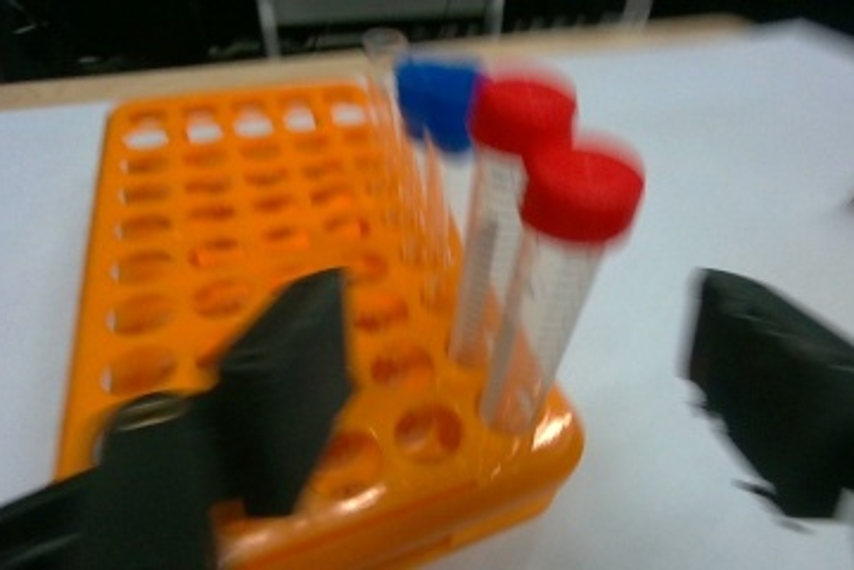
Question: Ignoring the half of the frame that the red cap at (584, 176) is in, which half remains to look at, left or right?
Answer: left

Question: Where, right or left, would the red cap at (584, 176) be in a left-right mirrored copy of the picture?
Answer: left

Question: A crop window starts centred on the image; to bring it closer to the orange rack at (252, 179), should it slide left or right?
Answer: left

